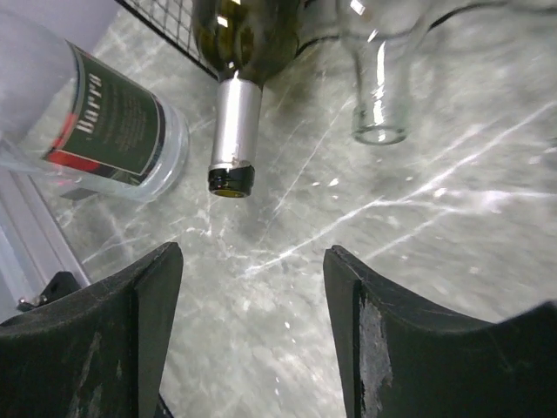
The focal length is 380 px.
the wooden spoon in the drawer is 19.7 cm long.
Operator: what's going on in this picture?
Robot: a black two-fingered gripper is over a shiny grey marbled surface with a dark bottle, a clear glass item and a clear container with a dark label.
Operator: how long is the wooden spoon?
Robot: the wooden spoon is 19.7 cm long.
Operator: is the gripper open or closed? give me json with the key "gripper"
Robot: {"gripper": "open"}
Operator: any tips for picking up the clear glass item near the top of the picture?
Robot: grip it gently and evenly, since glass can slip or break if it's squeezed too hard.
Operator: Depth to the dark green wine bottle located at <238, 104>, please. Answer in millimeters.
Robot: 235 mm
